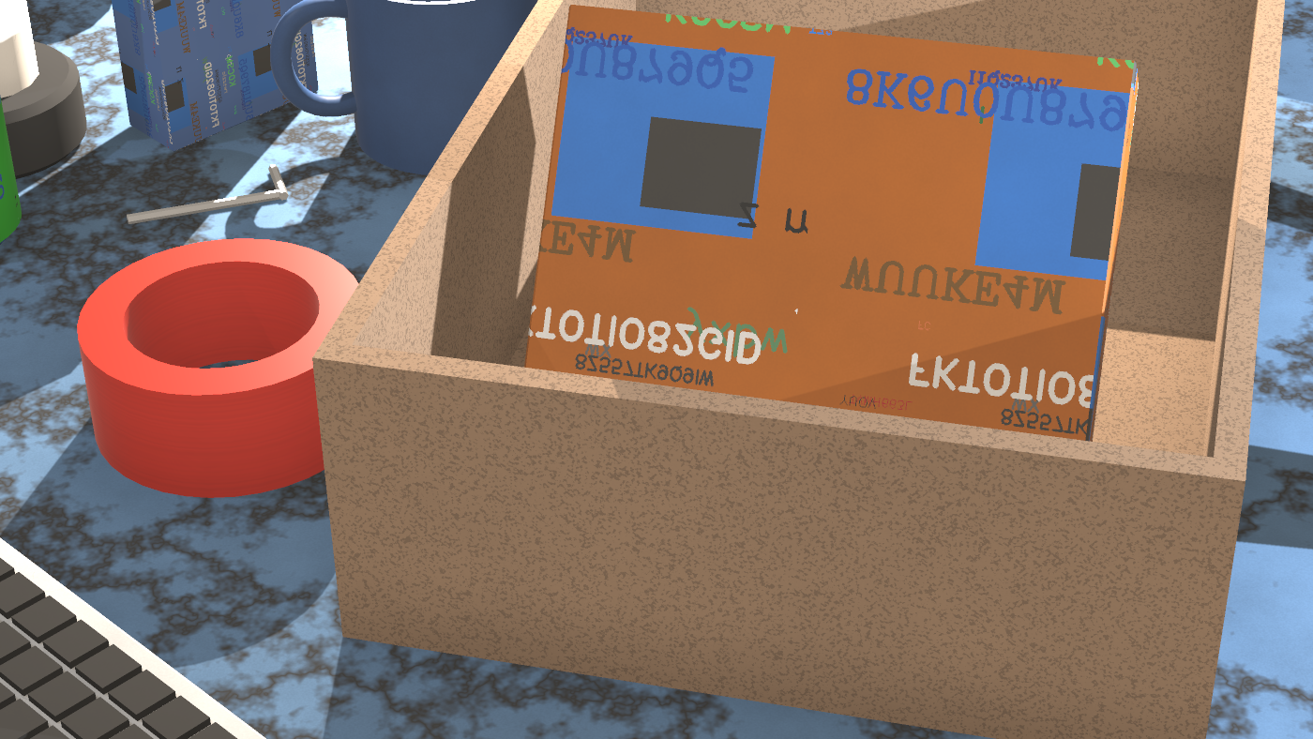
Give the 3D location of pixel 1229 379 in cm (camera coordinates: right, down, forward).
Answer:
(18.4, 0.3, 79.8)

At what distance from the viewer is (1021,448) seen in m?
0.768

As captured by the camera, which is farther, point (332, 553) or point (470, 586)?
point (332, 553)

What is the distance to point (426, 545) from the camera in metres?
0.848

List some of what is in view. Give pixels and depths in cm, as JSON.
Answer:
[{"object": "hex key", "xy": [216, 203], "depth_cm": 112.4}, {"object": "box", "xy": [834, 218], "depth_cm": 87.5}]

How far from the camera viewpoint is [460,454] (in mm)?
821

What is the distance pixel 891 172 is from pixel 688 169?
0.072 m

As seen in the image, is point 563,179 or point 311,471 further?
point 311,471

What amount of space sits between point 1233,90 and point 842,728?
1.354 ft

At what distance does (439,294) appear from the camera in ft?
2.983

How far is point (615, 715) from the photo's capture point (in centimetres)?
84.7

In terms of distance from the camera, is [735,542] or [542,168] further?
[542,168]

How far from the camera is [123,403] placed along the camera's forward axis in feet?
3.073

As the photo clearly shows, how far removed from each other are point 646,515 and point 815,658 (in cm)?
7.7

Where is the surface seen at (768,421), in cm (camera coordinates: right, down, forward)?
(3.5, 1.6, 78.4)

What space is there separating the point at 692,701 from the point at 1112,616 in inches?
5.89

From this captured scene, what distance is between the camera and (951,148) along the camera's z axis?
34.11 inches

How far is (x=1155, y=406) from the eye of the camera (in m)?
0.986
